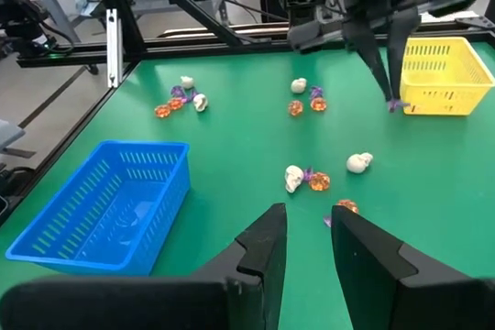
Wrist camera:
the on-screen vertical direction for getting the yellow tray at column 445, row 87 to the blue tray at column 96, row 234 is down
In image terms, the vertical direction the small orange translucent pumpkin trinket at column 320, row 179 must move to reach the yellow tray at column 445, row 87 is up.
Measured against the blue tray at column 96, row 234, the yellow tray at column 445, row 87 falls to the right in the image.
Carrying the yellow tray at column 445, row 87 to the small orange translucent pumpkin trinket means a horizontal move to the left in the frame.
